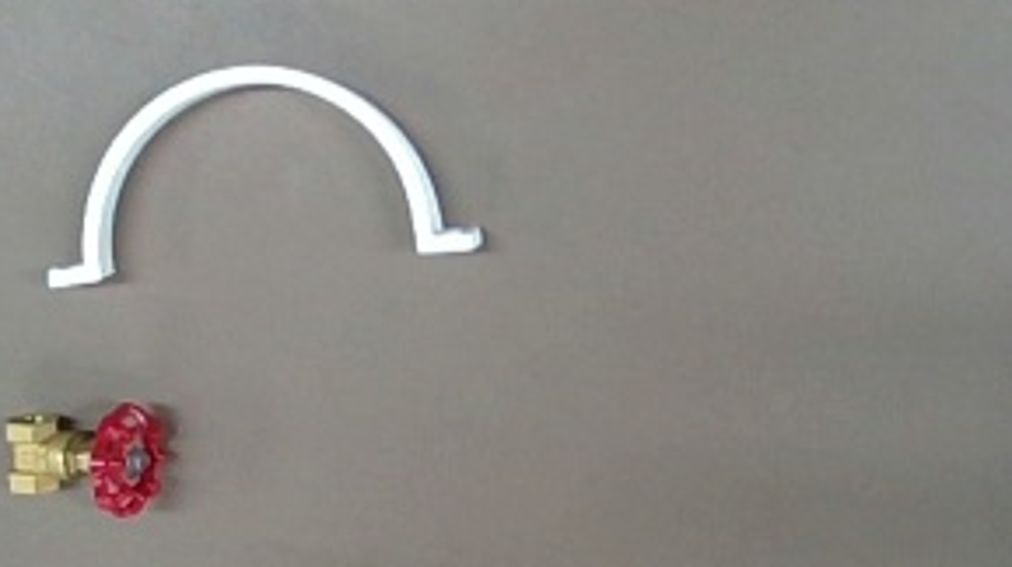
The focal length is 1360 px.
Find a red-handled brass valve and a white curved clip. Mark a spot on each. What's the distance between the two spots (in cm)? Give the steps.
Red-handled brass valve: at (127, 449), depth: about 61.6 cm
White curved clip: at (439, 239), depth: about 60.6 cm
Gap across the image: about 17.0 cm
Depth gap = 61.6 - 60.6 = 1.0 cm
Distance = sqrt(gap across the image^2 + depth gap^2) = sqrt(17.0^2 + 1.0^2) = 17.0 cm
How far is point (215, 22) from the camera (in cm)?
62.8
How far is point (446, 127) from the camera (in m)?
0.625
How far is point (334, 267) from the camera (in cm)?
63.6
